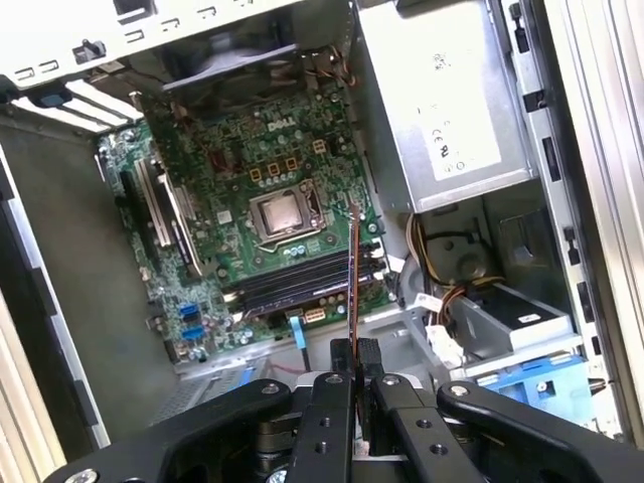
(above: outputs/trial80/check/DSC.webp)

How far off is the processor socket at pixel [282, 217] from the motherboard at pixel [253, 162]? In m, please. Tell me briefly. Straight line: 0.061 meters.
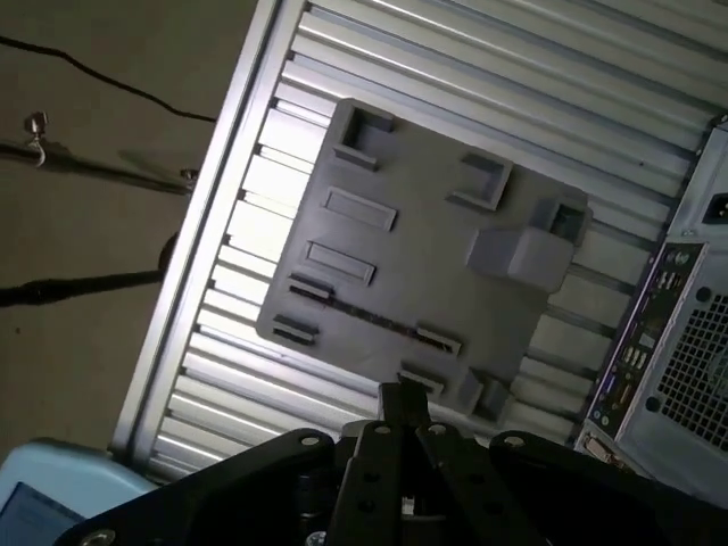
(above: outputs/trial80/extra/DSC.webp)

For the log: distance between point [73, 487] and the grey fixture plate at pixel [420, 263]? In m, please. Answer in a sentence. They're about 0.325 meters apart.
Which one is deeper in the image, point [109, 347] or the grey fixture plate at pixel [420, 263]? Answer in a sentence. Point [109, 347] lies farther out.
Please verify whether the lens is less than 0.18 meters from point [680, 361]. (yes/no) No.
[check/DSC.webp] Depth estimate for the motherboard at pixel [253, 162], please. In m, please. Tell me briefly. Somewhere near 0.390 meters.
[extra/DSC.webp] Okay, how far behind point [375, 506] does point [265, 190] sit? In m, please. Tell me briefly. Looks like 0.284 meters.
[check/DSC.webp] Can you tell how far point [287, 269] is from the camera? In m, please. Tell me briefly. 0.395 meters, roughly.
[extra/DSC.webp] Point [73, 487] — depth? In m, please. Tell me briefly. Approximately 0.348 meters.
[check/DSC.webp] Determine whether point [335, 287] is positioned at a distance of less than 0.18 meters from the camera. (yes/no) No.
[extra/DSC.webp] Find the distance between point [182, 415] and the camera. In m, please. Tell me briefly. Around 0.392 meters.
